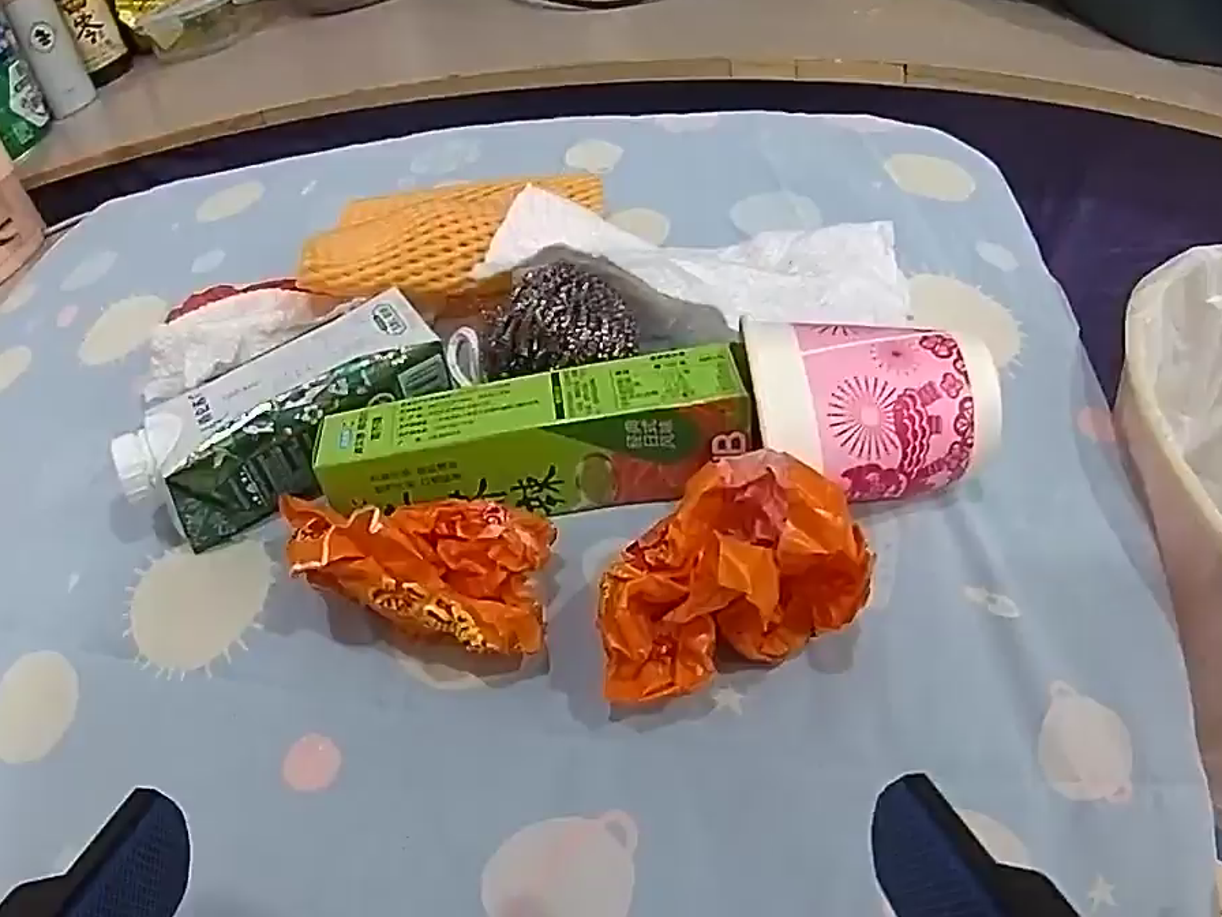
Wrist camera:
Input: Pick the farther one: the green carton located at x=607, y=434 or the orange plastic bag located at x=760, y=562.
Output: I'd go with the green carton.
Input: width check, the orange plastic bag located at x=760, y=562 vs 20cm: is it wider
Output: No
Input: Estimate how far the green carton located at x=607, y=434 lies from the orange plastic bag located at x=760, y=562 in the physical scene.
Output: It comes to 0.081m.
